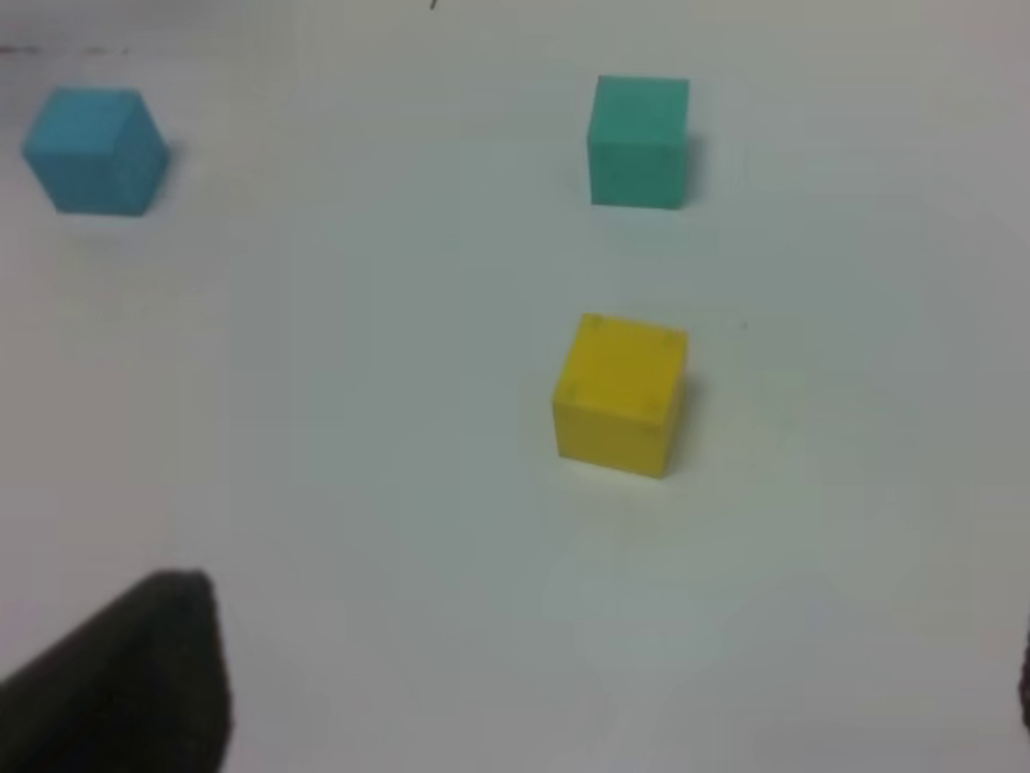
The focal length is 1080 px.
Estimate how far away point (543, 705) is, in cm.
35.5
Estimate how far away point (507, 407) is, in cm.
42.8
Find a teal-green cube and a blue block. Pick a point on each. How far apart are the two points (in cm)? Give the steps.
Teal-green cube: at (637, 135), depth ≈ 46.0 cm
Blue block: at (94, 148), depth ≈ 47.2 cm
Difference across the image ≈ 23.4 cm
Depth difference = 47.2 − 46.0 = 1.2 cm
Total distance = √(difference across the image² + depth difference²) = √(23.4² + 1.2²) = 23.4 cm
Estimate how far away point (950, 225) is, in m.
0.473
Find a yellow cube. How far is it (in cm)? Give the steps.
Pixel: (617, 396)
Edge pixels: (603, 464), (634, 321)
Apparent size = √((634 − 603)² + (464 − 321)²) = 146 px
Physical size ≈ 5.4 cm
Distance = focal length × physical size ÷ apparent size = 1080 × 5.4 ÷ 146 = 39.9 cm
